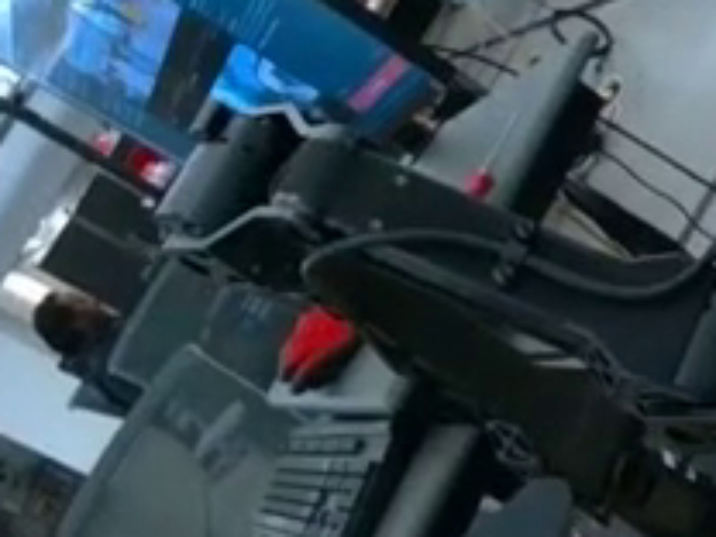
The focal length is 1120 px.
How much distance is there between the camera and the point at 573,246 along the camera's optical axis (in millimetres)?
483

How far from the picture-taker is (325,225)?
0.516 meters

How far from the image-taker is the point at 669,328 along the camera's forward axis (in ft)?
1.487

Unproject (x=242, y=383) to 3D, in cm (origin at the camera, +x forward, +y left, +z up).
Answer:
(192.3, 17.9, -19.3)

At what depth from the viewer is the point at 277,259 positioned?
0.560 m

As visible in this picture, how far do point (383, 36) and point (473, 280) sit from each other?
1.664ft

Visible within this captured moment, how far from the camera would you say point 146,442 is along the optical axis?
193.7 cm

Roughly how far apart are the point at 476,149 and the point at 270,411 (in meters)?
0.752

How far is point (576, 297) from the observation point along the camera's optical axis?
0.471m

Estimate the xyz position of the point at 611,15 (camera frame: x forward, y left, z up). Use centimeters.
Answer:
(475.9, -109.2, 108.9)

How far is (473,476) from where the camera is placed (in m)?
1.080

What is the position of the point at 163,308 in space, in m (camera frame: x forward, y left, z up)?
(3.074, 0.483, -0.108)

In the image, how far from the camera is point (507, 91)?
1.333 m

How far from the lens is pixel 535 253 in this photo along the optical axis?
485mm
